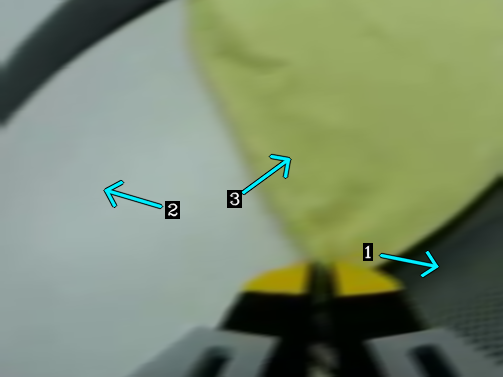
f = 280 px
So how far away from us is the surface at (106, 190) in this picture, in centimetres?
14.8 cm

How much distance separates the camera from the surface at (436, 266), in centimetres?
12.4 cm

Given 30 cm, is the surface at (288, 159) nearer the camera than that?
yes

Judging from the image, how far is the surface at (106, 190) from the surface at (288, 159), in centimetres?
10.6 cm

